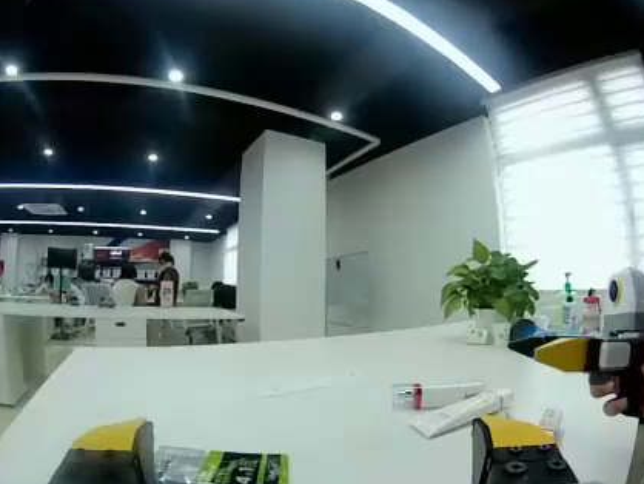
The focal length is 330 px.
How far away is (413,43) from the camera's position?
2.213m

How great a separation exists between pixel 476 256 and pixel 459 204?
182.6 centimetres

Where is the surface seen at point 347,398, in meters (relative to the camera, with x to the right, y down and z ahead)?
(0.048, 0.280, 0.539)

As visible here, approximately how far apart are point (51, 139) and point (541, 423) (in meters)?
4.687

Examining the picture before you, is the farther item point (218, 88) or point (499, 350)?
point (218, 88)

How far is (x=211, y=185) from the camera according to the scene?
4851mm

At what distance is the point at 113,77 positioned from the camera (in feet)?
6.657

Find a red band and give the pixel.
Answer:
(418, 395)

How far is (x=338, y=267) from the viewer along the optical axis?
399.9 cm

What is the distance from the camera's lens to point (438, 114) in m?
3.102

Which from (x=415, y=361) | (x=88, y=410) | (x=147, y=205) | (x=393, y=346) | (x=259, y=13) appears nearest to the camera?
(x=88, y=410)

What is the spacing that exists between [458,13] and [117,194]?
216.35 inches

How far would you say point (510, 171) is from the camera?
2462mm

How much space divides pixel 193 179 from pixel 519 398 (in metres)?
4.889

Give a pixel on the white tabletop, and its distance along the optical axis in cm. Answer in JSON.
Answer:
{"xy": [310, 392], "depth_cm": 57.1}

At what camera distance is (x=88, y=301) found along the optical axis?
2767 millimetres

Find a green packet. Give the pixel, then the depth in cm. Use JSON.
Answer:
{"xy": [221, 480], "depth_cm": 24.8}

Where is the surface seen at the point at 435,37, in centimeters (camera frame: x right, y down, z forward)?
(74.2, -134.8, 173.7)

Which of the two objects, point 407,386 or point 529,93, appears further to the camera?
point 529,93

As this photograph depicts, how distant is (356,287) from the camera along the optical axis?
12.211 ft
